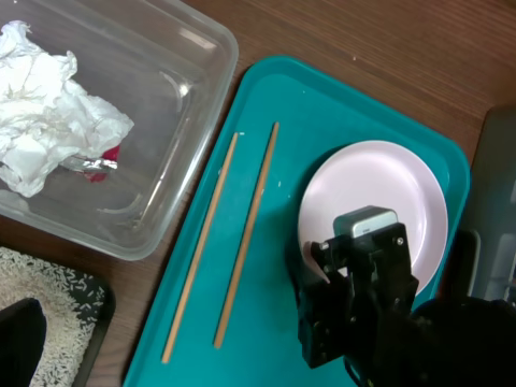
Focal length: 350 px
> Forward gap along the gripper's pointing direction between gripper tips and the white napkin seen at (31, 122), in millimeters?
The white napkin seen at (31, 122): 198 mm.
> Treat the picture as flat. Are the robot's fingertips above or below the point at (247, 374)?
In the picture, the robot's fingertips are above the point at (247, 374).
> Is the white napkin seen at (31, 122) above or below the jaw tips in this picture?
In the picture, the white napkin seen at (31, 122) is above the jaw tips.
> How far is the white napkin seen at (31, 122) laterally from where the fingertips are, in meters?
Probably 0.142 m left.
